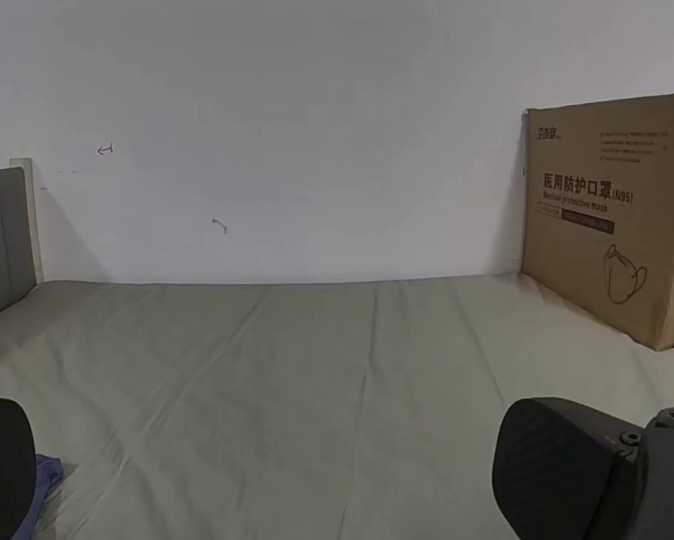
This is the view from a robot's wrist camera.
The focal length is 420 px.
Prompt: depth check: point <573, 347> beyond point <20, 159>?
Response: nope

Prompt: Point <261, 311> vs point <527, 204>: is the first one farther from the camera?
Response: nope

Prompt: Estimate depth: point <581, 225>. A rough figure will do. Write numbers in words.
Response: ninety-six centimetres

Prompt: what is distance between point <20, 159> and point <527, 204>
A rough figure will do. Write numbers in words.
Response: one hundred fifty-eight centimetres

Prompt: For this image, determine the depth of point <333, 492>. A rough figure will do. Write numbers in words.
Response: forty-four centimetres

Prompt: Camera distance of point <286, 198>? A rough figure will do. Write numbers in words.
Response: one hundred thirteen centimetres

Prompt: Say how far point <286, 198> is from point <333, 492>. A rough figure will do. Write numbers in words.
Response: eighty-three centimetres

